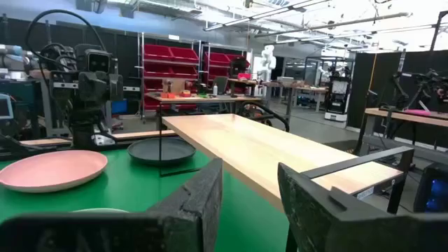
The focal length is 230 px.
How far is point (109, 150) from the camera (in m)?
0.67
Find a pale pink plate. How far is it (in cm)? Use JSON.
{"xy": [52, 171], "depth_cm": 50.0}
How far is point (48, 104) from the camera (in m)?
2.21
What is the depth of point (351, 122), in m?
4.36
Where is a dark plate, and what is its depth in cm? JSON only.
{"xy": [178, 150], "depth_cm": 70.2}
